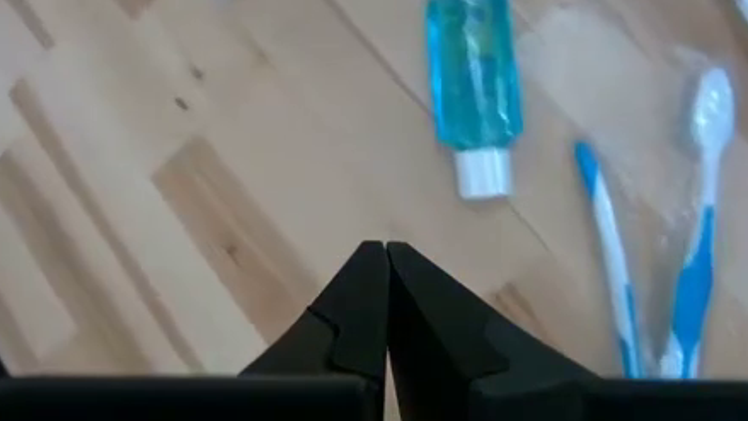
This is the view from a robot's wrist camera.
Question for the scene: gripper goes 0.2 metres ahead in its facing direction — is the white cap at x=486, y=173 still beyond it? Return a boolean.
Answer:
false
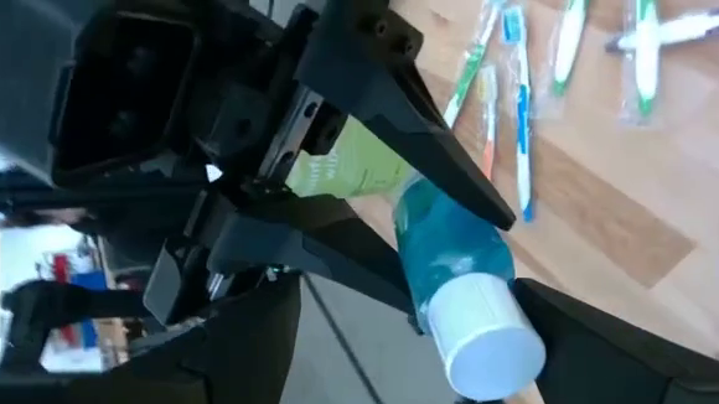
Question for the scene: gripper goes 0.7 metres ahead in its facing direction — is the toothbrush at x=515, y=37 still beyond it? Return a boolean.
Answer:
false
